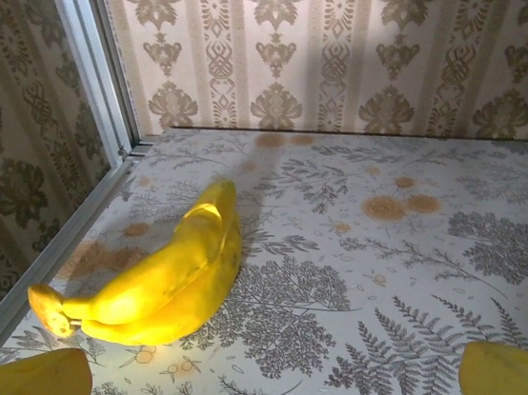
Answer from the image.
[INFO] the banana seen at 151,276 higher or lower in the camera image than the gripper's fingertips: higher
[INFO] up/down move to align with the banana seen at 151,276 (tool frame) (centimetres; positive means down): +4.9
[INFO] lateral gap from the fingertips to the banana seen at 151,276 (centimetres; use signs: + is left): +7.1
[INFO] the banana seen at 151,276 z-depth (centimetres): 21.9
